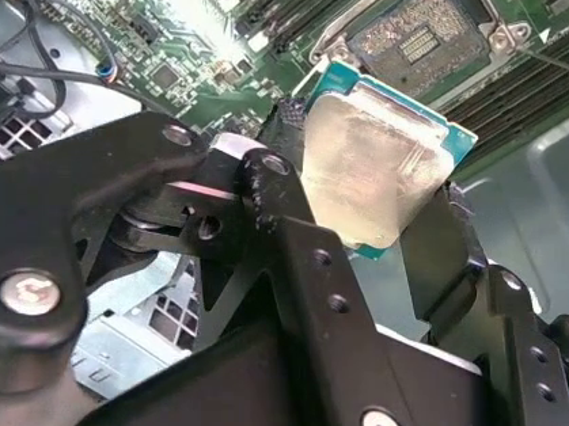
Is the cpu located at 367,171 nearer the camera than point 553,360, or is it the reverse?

Point 553,360.

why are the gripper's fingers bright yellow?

They aren't yellow, the gripper's fingers are black.

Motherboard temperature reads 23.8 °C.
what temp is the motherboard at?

The motherboard is at 23.8 °C.

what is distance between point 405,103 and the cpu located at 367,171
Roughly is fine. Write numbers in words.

Twenty-one millimetres.

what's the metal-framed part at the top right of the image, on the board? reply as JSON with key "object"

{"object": "CPU socket"}

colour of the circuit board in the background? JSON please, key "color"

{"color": "green"}

